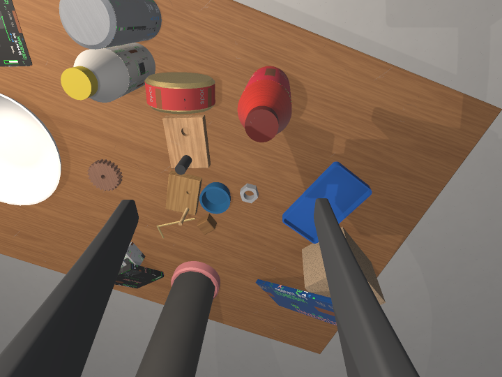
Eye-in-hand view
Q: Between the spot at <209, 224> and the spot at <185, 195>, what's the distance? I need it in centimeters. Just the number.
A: 6.1
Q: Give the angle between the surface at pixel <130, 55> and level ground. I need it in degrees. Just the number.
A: 90
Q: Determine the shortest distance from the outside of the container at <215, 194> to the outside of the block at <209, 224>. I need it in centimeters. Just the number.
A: 1.6
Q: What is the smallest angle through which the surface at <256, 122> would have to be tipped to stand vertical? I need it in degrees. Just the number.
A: 90
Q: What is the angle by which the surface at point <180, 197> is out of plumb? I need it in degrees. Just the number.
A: 90
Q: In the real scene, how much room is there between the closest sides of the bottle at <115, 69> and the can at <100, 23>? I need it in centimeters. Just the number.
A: 0.5
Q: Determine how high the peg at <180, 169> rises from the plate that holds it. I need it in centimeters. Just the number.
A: 3.5
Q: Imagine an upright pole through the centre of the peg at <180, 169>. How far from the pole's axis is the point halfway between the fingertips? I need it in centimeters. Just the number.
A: 16.9
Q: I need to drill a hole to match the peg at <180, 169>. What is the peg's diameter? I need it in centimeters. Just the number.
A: 1.5
